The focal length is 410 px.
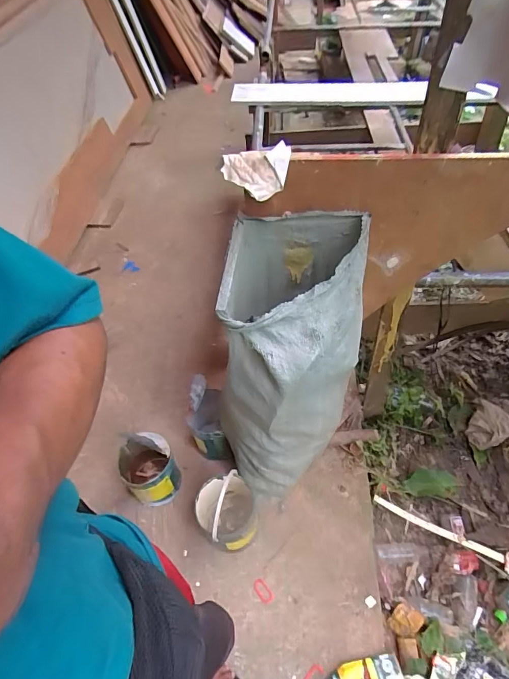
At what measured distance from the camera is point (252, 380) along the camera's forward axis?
2.987ft

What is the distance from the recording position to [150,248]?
2055mm

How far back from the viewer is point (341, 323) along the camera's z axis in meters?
0.90

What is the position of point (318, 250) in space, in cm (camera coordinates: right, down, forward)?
(14.9, -20.9, 95.2)

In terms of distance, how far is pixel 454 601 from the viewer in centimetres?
118.3

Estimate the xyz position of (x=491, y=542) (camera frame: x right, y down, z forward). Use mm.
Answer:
(739, 630, 1238)

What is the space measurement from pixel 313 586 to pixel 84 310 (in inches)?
45.11

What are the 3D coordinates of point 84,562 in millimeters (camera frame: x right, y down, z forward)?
(-138, 181, 327)

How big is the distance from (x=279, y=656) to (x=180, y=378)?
3.170 feet

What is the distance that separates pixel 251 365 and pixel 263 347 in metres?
0.07

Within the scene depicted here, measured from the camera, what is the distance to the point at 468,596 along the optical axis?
1.20 m

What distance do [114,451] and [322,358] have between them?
3.066 ft

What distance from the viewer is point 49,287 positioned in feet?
0.89

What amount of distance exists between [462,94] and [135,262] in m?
1.64

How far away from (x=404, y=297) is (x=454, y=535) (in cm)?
81.0

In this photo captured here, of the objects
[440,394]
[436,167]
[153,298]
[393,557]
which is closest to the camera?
[436,167]

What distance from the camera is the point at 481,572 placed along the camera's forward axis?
1.24m

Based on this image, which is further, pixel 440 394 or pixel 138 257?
pixel 138 257

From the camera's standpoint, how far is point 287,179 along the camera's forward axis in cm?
83.9

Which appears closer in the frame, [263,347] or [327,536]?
[263,347]

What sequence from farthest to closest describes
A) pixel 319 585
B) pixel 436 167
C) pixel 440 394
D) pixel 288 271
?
1. pixel 440 394
2. pixel 319 585
3. pixel 288 271
4. pixel 436 167

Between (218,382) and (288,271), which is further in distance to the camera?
(218,382)

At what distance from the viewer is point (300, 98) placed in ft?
6.25
